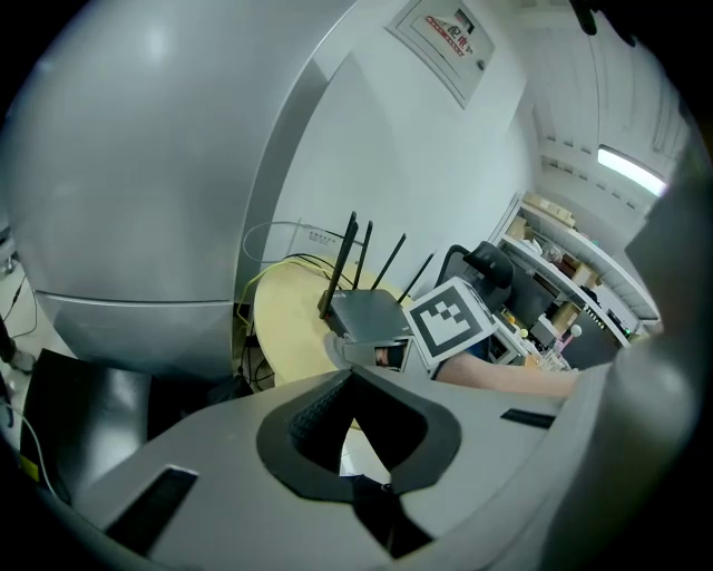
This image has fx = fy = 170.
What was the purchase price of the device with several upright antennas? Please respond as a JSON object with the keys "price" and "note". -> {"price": null, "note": "The price cannot be determined from the photo."}
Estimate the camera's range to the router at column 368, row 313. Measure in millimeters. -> 383 millimeters
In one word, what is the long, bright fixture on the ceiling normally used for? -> Lighting
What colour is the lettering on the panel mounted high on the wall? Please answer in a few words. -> The lettering is red.
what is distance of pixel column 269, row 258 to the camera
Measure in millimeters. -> 617 millimeters
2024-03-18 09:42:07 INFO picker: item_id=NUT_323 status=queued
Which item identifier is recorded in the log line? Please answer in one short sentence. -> The recorded item identifier is NUT_323.
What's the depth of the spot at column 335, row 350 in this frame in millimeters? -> 257 millimeters
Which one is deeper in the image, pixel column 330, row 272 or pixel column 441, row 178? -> Pixel column 441, row 178
